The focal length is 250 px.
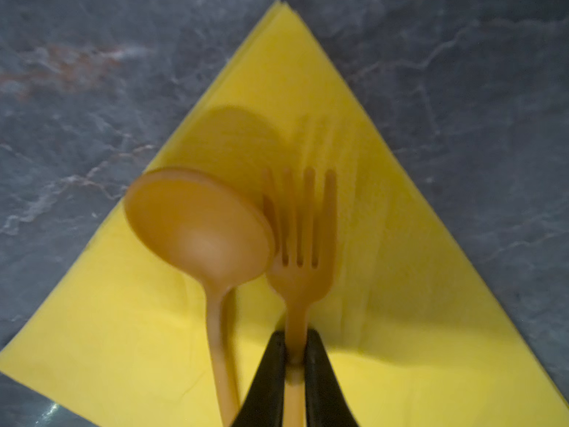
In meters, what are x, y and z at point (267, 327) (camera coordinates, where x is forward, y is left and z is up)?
(0.096, 0.006, -0.040)

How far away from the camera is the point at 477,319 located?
8.2 centimetres

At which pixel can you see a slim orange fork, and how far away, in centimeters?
[300, 266], 7.9 centimeters

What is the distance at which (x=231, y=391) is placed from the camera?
108mm

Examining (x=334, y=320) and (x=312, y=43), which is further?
(x=334, y=320)

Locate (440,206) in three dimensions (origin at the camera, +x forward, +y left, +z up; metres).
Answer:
(0.069, -0.045, 0.002)

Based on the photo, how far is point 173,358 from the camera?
113mm

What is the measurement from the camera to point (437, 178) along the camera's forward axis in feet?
0.218

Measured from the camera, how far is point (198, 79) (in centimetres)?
6.5

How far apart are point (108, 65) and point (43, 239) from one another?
2.80 inches

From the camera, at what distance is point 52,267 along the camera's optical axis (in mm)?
104

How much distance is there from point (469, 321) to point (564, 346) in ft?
0.118

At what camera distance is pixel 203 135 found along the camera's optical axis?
7.0 cm

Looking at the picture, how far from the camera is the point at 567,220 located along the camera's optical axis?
0.066m

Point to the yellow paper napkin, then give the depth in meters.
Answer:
[414,297], 0.081 meters

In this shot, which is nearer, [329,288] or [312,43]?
[312,43]

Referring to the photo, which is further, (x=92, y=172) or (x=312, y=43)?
(x=92, y=172)

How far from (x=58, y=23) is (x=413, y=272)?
11.9 centimetres

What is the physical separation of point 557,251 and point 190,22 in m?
0.117
